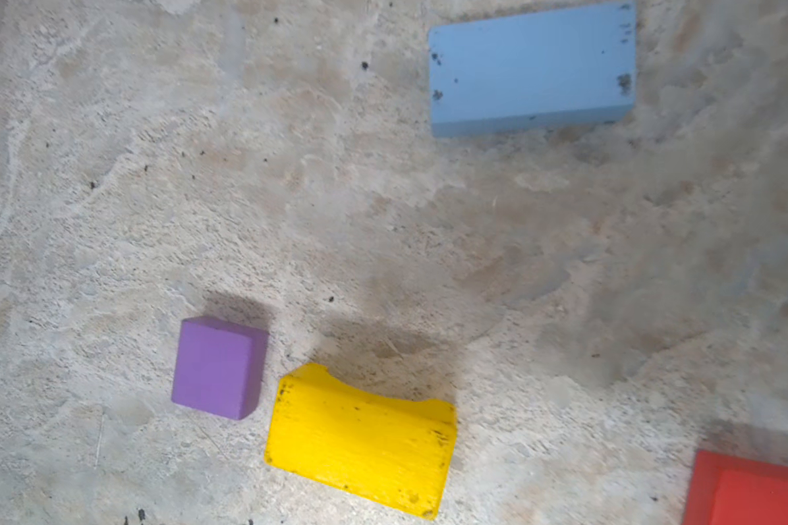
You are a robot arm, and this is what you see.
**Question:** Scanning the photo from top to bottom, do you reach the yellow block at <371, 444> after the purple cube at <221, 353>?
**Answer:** yes

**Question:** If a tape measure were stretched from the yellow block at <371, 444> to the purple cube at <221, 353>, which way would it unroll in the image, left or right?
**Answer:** left

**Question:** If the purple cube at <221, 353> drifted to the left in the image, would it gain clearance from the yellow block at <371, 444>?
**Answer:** yes

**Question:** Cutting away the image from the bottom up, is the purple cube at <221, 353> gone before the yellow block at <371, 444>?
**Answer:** no

